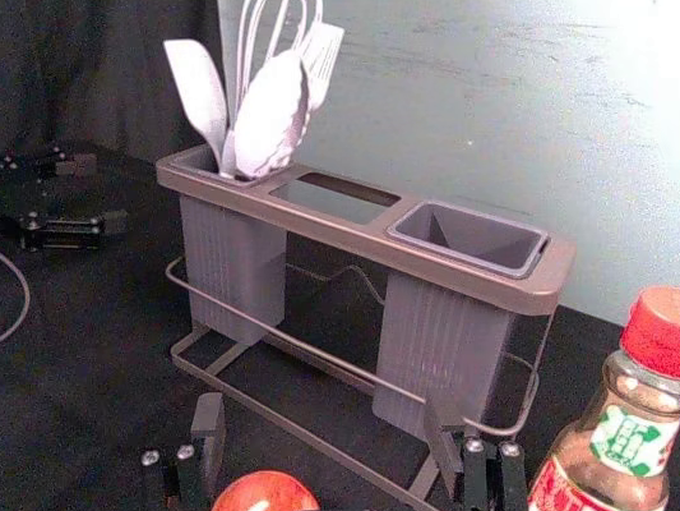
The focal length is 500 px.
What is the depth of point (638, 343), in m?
0.204
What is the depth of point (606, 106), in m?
0.648
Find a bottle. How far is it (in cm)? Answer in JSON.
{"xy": [601, 477], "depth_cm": 22.4}
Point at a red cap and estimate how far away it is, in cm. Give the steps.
Position in the image: (661, 336)
Opposite edges: (659, 286), (659, 372)
Size in pixels = 372 - 286 = 86 px
Real size ≈ 3.4 cm
Distance from the camera = focal length · real size / size in pixels = 500 · 3.4 / 86 = 19.8 cm
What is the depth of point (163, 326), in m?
0.424
